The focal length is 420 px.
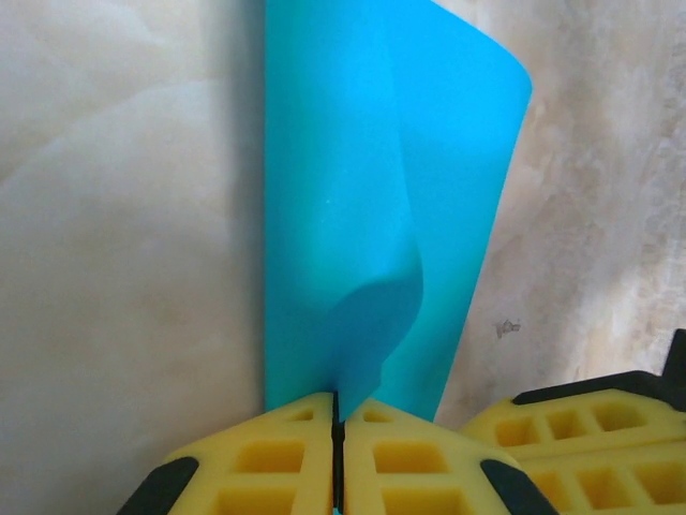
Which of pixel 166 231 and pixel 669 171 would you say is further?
pixel 669 171

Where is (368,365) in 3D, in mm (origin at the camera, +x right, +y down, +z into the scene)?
(6, 21, 85)

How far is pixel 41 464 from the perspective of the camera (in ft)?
0.20

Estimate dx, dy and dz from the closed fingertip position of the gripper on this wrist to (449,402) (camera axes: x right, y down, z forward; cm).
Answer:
(3.4, 0.9, 3.4)

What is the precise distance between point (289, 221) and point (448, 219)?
48 mm

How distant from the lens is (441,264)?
107 millimetres

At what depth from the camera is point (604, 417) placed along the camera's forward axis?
105 millimetres

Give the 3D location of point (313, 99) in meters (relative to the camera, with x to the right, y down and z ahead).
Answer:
(-0.004, -0.028, 0.072)

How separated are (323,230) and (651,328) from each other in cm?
26.3

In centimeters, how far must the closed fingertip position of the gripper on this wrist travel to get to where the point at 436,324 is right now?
3.5

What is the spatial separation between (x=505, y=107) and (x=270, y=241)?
7.6 cm

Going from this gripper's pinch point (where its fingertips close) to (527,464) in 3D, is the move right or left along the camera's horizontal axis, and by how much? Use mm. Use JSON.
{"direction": "right", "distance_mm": 43}

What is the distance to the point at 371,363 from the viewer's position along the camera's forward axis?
0.09 meters

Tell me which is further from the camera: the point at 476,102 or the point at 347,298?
the point at 476,102

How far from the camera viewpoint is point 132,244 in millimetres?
65

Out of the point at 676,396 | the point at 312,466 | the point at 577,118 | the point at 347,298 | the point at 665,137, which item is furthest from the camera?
the point at 665,137

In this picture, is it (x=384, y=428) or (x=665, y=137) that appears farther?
(x=665, y=137)

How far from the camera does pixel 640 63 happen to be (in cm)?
17.8

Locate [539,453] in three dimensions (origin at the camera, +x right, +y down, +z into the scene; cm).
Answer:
(4.7, 4.5, 9.7)

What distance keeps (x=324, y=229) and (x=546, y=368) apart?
13.3cm

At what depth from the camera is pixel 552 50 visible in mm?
133

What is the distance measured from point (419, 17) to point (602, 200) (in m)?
0.13

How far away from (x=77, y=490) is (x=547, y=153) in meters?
0.15

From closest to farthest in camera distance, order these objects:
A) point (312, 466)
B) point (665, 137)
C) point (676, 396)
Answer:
1. point (312, 466)
2. point (676, 396)
3. point (665, 137)

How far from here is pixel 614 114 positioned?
0.558ft

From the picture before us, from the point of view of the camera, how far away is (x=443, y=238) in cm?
10.5

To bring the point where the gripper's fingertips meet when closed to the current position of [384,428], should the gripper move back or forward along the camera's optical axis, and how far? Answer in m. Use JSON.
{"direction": "back", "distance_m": 0.021}
